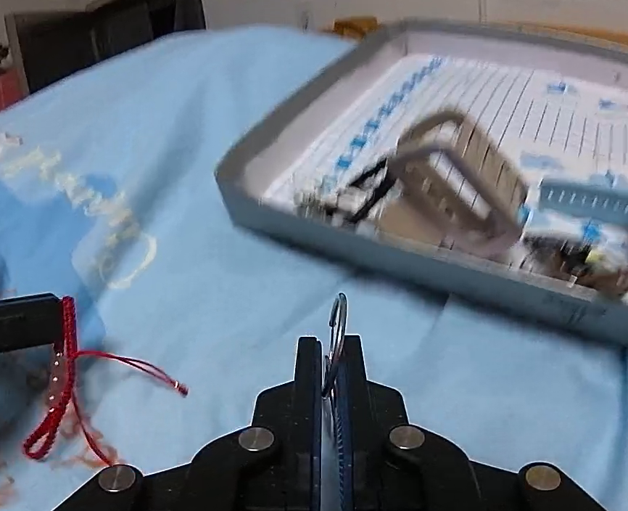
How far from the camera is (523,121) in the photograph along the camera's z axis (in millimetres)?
251

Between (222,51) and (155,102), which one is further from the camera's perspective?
(222,51)

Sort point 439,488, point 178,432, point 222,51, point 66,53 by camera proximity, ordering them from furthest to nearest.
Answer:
point 66,53, point 222,51, point 178,432, point 439,488

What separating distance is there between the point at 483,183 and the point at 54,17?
1976 mm

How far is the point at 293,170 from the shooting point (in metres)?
0.26

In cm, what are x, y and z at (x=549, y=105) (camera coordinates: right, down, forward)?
(16.0, -10.1, 26.1)

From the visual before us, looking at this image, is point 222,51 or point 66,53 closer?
point 222,51

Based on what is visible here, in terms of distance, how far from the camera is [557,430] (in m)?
0.12

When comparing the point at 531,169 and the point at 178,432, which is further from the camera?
the point at 531,169

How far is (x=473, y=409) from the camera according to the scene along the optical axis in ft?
0.43

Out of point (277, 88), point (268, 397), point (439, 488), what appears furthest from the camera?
point (277, 88)

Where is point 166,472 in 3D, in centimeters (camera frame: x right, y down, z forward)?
(-2.7, 4.0, 7.2)

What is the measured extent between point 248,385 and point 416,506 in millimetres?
97

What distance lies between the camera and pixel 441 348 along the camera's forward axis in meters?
0.16

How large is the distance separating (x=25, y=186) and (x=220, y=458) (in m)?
0.27

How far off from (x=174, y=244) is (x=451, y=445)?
0.19 metres

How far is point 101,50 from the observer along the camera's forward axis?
187.7 centimetres

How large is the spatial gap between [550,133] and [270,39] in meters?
0.25

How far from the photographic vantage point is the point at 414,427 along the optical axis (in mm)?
79

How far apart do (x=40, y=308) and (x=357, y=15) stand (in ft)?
3.95

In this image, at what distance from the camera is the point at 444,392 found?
141 mm

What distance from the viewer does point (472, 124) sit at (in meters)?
0.17

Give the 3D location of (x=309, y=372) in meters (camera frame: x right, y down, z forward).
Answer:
(-0.001, 0.027, 0.100)
